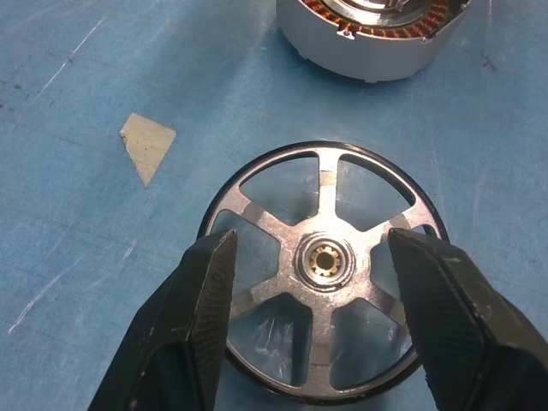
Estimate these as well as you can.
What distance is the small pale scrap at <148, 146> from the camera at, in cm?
14.7 cm
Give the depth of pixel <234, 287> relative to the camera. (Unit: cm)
12.5 cm
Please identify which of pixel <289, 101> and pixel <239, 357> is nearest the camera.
Pixel <239, 357>
